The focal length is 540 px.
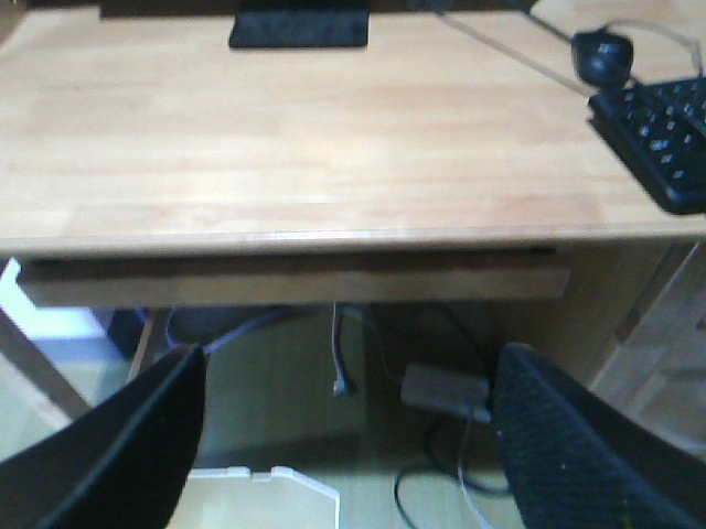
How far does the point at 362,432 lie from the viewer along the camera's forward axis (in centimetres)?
111.5

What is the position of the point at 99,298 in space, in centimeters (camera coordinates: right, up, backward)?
(-25.5, -5.1, -55.1)

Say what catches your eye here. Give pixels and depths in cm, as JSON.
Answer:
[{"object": "keyboard", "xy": [662, 138], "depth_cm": 50.1}]

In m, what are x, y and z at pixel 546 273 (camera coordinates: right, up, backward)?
(0.185, -0.025, -0.529)

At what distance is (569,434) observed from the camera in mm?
88

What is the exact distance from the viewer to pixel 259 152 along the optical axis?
54.8 centimetres

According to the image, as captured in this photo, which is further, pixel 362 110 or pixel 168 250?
pixel 362 110

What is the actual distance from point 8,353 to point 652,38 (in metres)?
0.88

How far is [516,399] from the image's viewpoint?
4.28 inches

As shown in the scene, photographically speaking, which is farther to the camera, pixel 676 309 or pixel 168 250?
pixel 676 309

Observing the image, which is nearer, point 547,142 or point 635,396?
point 547,142

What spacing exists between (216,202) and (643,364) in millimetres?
544

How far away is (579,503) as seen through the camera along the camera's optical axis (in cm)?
8.4

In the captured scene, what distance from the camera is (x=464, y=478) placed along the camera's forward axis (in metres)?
1.06

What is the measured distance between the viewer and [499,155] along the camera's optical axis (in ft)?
1.76

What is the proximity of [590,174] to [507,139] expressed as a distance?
0.284 feet

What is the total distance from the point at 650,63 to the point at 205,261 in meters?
0.55

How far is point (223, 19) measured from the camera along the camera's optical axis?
2.398ft
